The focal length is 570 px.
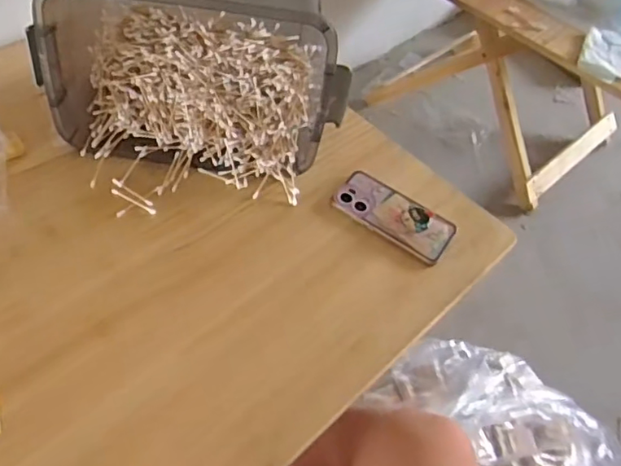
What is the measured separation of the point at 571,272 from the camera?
5.333 ft

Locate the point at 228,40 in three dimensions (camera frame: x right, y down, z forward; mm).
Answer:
(-118, -274, 781)

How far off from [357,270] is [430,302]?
0.316 ft

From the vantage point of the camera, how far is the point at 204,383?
63.5 centimetres

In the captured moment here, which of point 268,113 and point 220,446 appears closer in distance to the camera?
point 220,446

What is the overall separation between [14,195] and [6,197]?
10 mm

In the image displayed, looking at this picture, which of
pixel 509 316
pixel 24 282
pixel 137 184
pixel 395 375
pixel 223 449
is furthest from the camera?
pixel 509 316

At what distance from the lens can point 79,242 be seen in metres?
0.710

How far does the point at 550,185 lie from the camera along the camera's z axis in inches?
64.20

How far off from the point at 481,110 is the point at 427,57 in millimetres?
394

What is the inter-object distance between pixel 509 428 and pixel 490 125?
934 millimetres

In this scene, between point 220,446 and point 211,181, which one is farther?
point 211,181

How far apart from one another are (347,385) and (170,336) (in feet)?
0.687

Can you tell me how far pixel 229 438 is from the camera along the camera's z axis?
0.598 metres

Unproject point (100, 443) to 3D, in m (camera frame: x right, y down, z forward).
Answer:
(-0.218, 0.215, 0.593)

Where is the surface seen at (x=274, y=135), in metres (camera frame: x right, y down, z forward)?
(-0.052, -0.137, 0.786)

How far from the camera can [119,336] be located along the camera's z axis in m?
0.663

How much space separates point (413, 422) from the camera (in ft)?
2.070

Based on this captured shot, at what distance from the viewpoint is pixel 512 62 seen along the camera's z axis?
225.5 centimetres

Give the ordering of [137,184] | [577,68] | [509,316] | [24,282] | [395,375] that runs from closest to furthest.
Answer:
[24,282] < [137,184] < [577,68] < [395,375] < [509,316]

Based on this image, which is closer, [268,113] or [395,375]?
[268,113]

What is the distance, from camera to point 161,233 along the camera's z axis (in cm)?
73.5

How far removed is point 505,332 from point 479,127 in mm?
619
